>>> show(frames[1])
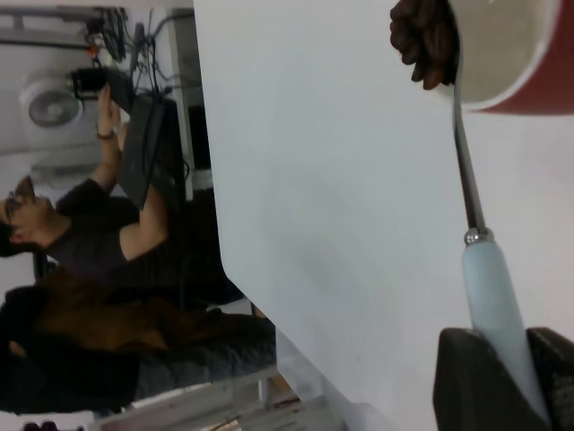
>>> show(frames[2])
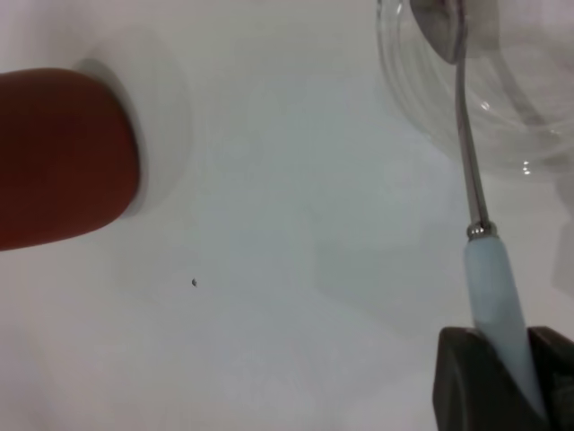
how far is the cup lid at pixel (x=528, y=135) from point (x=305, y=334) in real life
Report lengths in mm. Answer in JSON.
{"answer_mm": 135}

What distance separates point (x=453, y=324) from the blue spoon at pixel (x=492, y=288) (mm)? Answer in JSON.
{"answer_mm": 77}

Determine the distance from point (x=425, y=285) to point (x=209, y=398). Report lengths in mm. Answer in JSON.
{"answer_mm": 180}

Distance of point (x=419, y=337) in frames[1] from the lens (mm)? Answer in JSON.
{"answer_mm": 411}

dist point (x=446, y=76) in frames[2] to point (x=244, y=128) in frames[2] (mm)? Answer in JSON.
{"answer_mm": 97}

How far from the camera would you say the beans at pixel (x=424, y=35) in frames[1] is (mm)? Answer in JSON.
{"answer_mm": 227}

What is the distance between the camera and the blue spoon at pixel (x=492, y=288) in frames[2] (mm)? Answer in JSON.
{"answer_mm": 125}

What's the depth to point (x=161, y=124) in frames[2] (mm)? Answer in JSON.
{"answer_mm": 283}

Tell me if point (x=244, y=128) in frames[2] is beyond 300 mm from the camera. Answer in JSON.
{"answer": false}

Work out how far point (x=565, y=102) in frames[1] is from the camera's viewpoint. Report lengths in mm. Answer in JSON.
{"answer_mm": 195}

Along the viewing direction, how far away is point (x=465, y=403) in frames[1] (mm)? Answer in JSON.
{"answer_mm": 95}

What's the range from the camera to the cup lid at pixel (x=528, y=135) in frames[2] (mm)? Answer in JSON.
{"answer_mm": 161}

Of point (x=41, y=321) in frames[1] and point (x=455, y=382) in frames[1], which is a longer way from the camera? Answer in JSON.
{"answer": "point (x=41, y=321) in frames[1]"}

